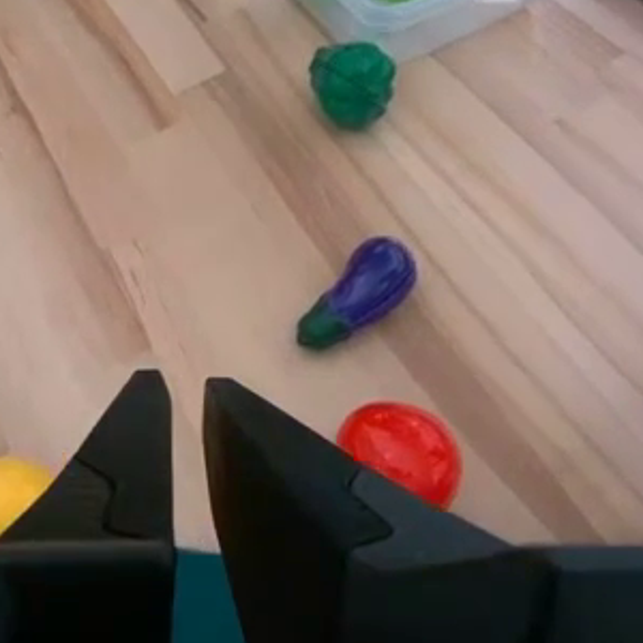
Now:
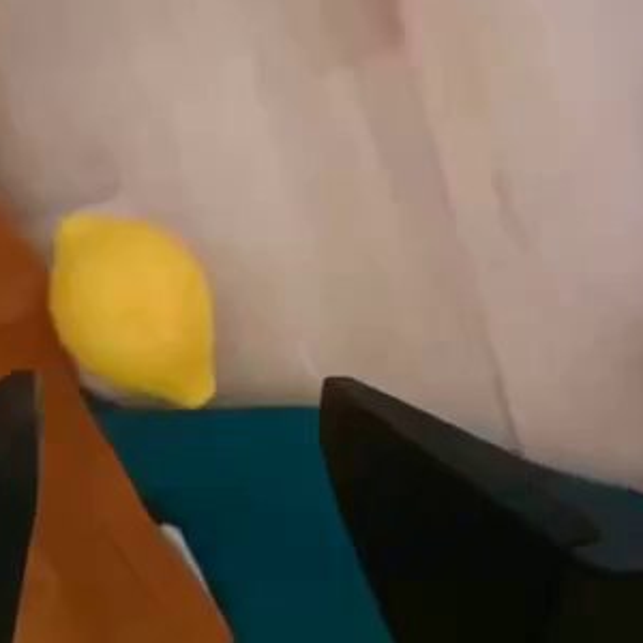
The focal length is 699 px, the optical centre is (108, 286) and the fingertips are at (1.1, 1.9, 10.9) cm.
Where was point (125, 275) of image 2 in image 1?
[9, 486]
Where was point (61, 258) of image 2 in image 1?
out of view
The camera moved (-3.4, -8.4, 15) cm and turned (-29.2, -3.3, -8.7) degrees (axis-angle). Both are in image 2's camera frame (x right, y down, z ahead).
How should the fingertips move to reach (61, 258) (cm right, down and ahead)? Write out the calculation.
Same point in image 1: out of view, so can't triangulate
Estimated depth: about 19.0 cm
Right of the camera = (x - centre x) * depth / focal length = (61 - 108) * 19.0 / 699 = -1.3 cm
Down from the camera = (y - centre y) * depth / focal length = (258 - 286) * 19.0 / 699 = -0.8 cm
Offset = (right, down, depth) - fingertips = (-1.3, -0.8, 19.0) - (1.1, 1.9, 10.9) = (-2.4, -2.7, 8.1) cm
Between the fingers? no
